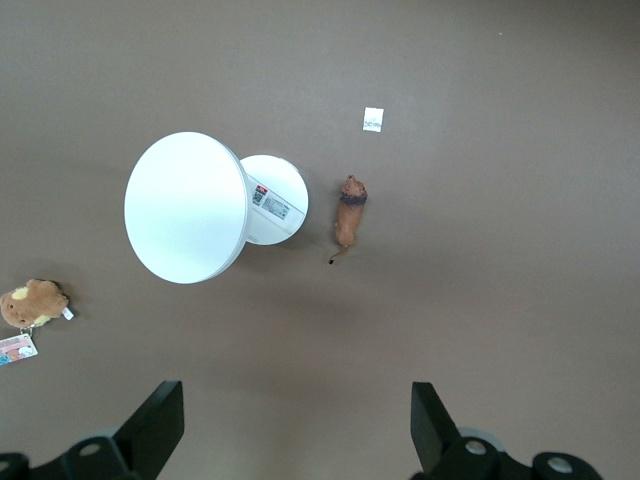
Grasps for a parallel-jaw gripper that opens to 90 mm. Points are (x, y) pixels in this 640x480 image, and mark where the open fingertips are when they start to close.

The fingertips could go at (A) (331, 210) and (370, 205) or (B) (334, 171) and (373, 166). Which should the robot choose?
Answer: A

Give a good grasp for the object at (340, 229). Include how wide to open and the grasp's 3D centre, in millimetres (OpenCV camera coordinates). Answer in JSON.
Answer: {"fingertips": [[330, 210], [368, 216]], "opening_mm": 50, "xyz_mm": [34, -39, 497]}

